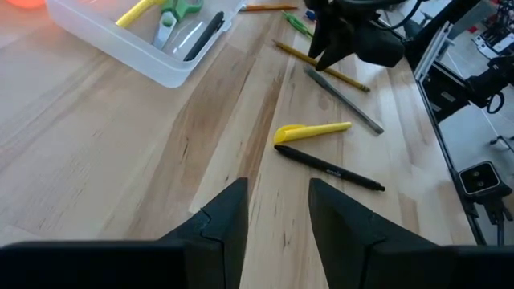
- wrist cam says up or down from the gripper's centerline for the box at [86, 17]?
= up
- In a straight line, how far is the yellow marker at [290, 132] from the fingertips? In mm, please. Leave out the unit.
= 172
- Along the approach axis, how far is the black pen at [287, 152] ahead of the jaws? In mm, please. Leave out the unit.
= 152
- How far should I advance the hand so its fingertips are level with the box at [86, 17]? In mm, please. Leave out the unit.
= 129
